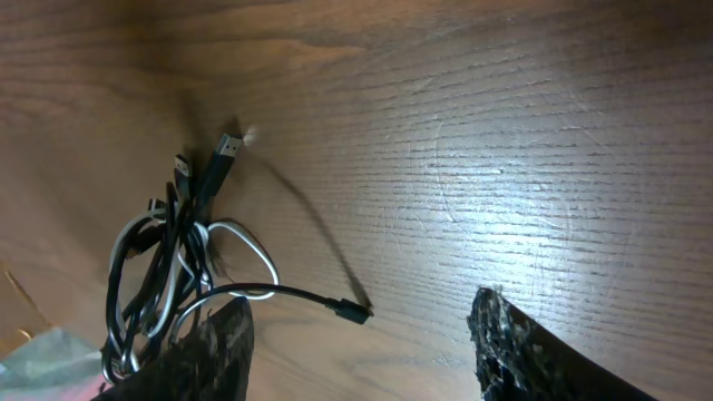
Is point (x=568, y=168) in front of point (x=453, y=296), as seen from the camera? Write 1 for yes and 0 for no. 1
Compare the depth of point (x=365, y=373) and point (x=270, y=49); which is closer to the camera? Point (x=270, y=49)
Would you say point (x=326, y=43) is behind point (x=237, y=64), depth-wise, from the camera's view? Write 1 for yes and 0 for no. 0
So how far away from us is point (x=521, y=27) in this picture? Approximately 4.8 inches
Tell me how far it is between point (x=568, y=168) and point (x=237, y=64). Approximately 6.4 inches
